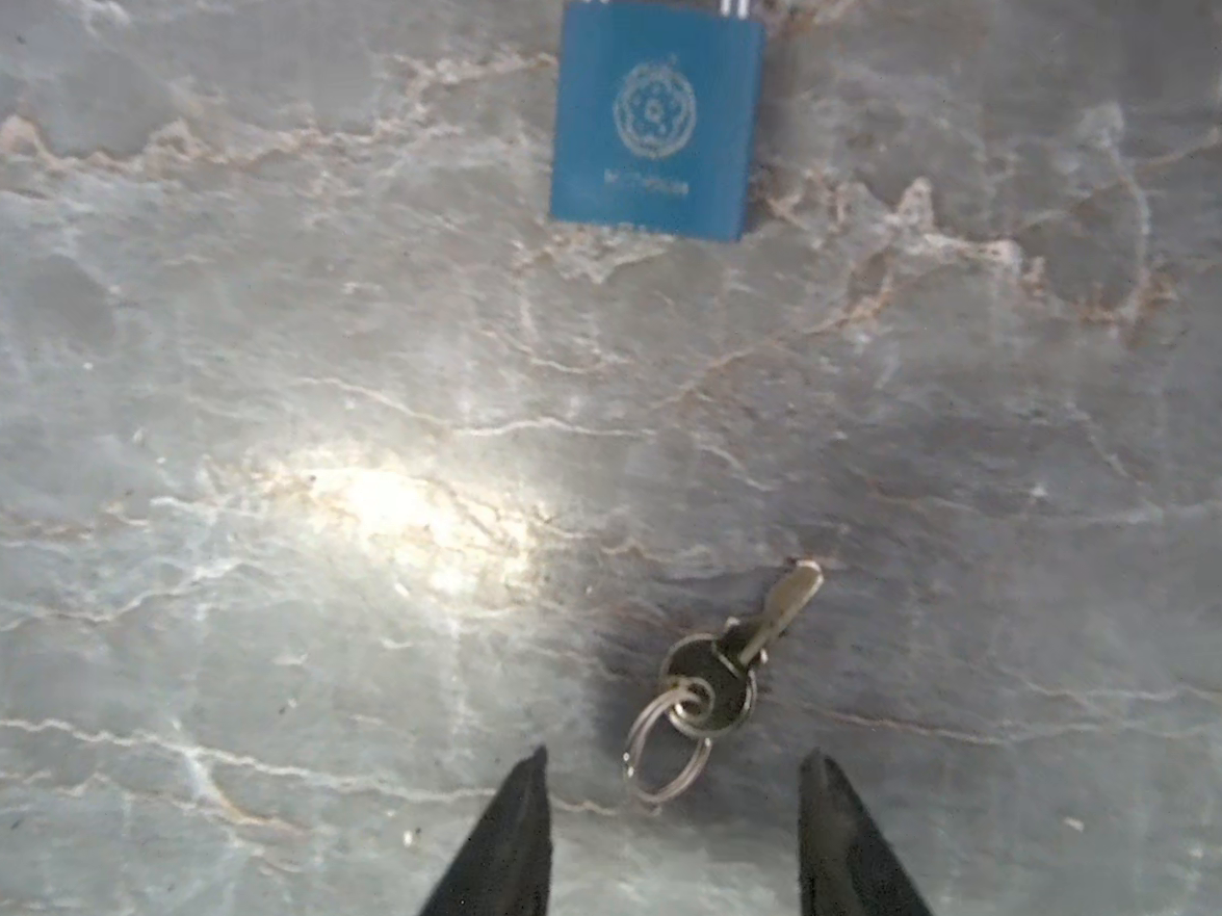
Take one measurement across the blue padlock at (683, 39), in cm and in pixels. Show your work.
Real size ≈ 2.4 cm
Opposite edges: (562, 26), (763, 49)
Size in the image = √((763 − 562)² + (49 − 26)²) = 202 px
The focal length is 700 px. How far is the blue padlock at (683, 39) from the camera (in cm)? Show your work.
Distance = focal length × real size ÷ size in the image = 700 × 2.4 ÷ 202 = 8.3 cm
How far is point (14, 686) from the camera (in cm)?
11.5
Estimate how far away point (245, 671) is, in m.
0.11
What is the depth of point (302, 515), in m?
0.11
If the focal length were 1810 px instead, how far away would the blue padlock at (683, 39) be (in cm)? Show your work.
Distance = focal length × real size ÷ size in the image = 1810 × 2.4 ÷ 202 = 21.5 cm
